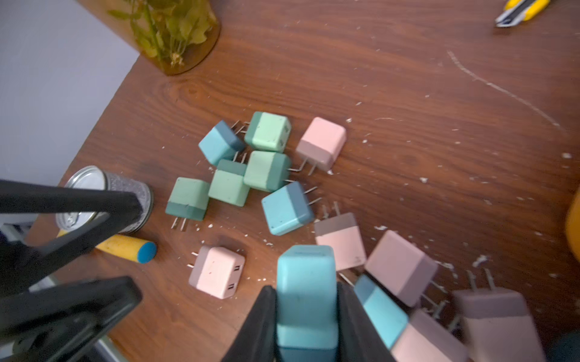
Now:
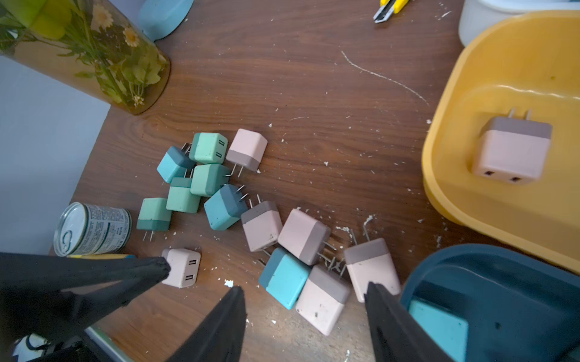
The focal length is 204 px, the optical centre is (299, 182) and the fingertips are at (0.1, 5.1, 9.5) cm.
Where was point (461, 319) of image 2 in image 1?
out of view
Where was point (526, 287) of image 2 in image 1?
out of view
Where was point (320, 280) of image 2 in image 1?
[429, 330]
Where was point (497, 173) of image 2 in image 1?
out of view
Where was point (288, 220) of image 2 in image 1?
[382, 244]
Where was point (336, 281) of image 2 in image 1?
[451, 337]
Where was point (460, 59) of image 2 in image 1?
out of view
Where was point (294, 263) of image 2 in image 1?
[388, 301]
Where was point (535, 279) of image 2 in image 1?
out of view
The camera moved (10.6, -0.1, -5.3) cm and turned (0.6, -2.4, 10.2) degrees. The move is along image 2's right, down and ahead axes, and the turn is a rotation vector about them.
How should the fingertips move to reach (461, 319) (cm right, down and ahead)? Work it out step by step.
Same point in image 1: out of view, so can't triangulate
Depth ≈ 15.8 cm
Right of the camera ≈ 12.6 cm
Down from the camera ≈ 10.0 cm
Offset = (right, down, depth) - fingertips = (12.6, 10.0, 15.8) - (0.1, 5.1, 9.5) = (12.5, 4.9, 6.3) cm
Would the fingertips close on that exact spot? no
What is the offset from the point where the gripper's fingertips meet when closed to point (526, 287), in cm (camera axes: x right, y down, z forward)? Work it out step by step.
Same point in image 1: out of view, so can't triangulate
Depth ≈ 16.3 cm
Right of the camera ≈ 18.3 cm
Down from the camera ≈ 7.9 cm
Offset = (right, down, depth) - fingertips = (18.3, 7.9, 16.3) - (0.1, 5.1, 9.5) = (18.2, 2.8, 6.8) cm
Would the fingertips close on that exact spot? no
